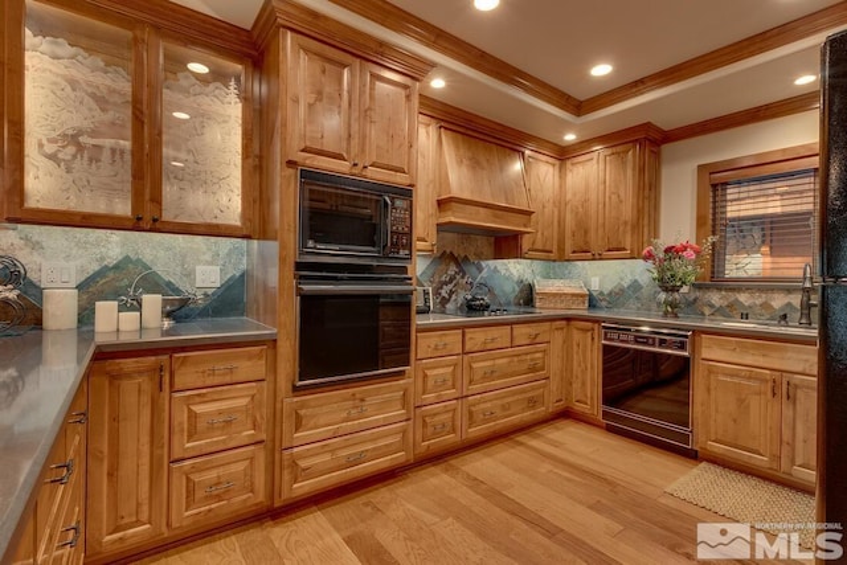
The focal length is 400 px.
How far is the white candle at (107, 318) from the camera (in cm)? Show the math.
Edges: (106, 300), (106, 332)
True span ≈ 14.8 cm
Apparent span = 332 − 300 = 32 px
Distance = focal length × true span / apparent span = 400 × 14.8 / 32 = 185.0 cm
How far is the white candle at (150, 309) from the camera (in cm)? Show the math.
Edges: (151, 293), (151, 328)
True span ≈ 17.5 cm
Apparent span = 328 − 293 = 35 px
Distance = focal length × true span / apparent span = 400 × 17.5 / 35 = 200.0 cm
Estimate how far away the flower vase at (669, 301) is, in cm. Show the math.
Edges: (671, 285), (671, 317)
True span ≈ 26.6 cm
Apparent span = 317 − 285 = 32 px
Distance = focal length × true span / apparent span = 400 × 26.6 / 32 = 332.5 cm
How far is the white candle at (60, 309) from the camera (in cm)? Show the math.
Edges: (60, 288), (60, 330)
True span ≈ 19.7 cm
Apparent span = 330 − 288 = 42 px
Distance = focal length × true span / apparent span = 400 × 19.7 / 42 = 187.6 cm
